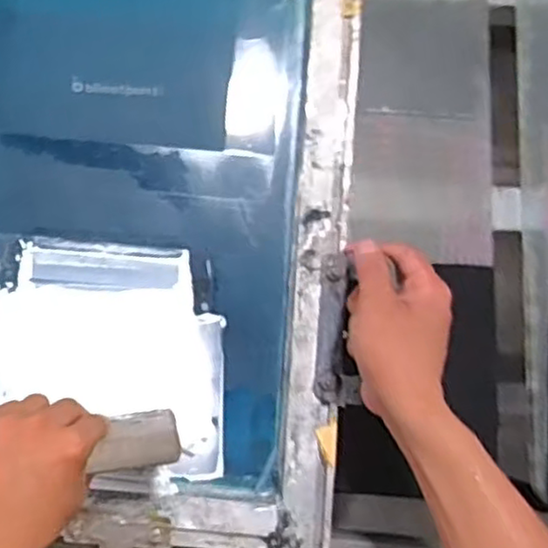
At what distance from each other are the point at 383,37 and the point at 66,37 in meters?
0.284

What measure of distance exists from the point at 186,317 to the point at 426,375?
188mm

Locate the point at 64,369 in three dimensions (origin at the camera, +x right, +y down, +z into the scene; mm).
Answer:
(-177, 81, 534)

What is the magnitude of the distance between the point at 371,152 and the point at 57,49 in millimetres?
291

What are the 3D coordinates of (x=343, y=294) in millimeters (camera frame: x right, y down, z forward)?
(47, 15, 542)

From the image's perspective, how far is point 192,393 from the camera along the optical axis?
1.805 feet

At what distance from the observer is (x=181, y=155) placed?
55.6cm

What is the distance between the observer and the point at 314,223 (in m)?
0.548

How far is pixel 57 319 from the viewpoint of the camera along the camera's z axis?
53.4 centimetres

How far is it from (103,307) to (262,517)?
20.6cm

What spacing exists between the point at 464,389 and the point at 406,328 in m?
0.158

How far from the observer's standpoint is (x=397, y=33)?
0.627m

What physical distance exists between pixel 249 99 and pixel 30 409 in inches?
12.17

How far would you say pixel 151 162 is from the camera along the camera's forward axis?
55.1 centimetres

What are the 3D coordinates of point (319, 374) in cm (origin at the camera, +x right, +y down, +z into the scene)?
(2.8, 7.7, 54.1)

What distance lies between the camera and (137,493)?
0.518 metres

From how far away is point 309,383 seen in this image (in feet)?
1.776

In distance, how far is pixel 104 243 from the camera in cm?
54.1
